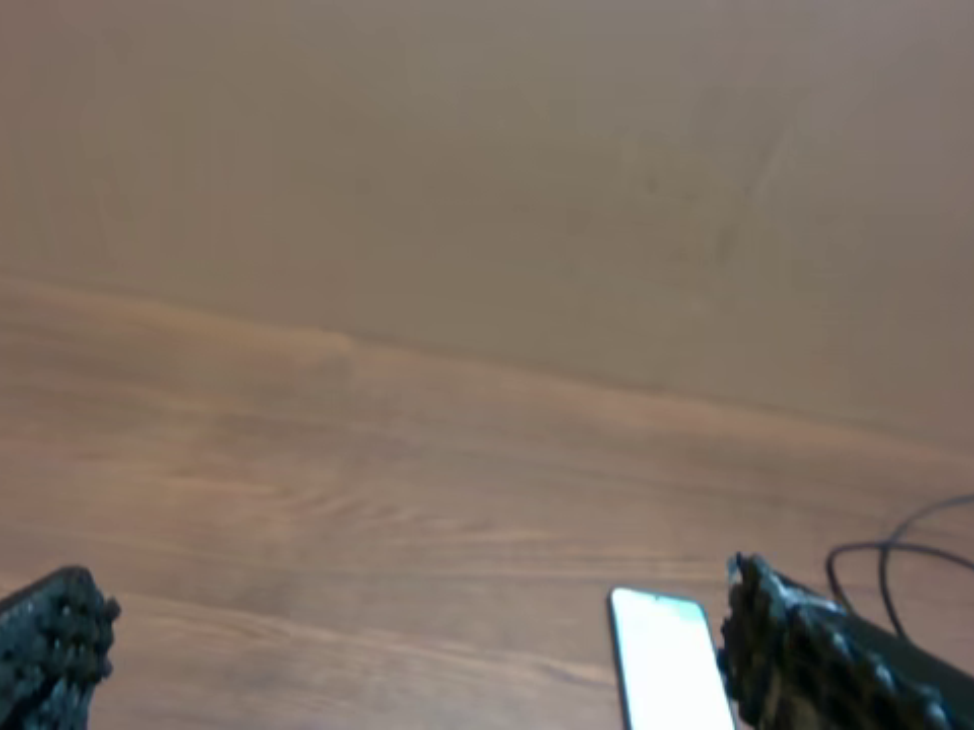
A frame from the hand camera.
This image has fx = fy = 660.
- what's the in-plane offset to the phone from the tool tip's line
Give it in inches. Answer in a sentence.
- To center the phone on the tool axis, the gripper moves 7.0 inches to the right and 13.2 inches down.
- Compute the depth of the phone in camera coordinates. Give it in inches. Answer in a sentence.
- The distance between the camera and the phone comes out to 18.1 inches.
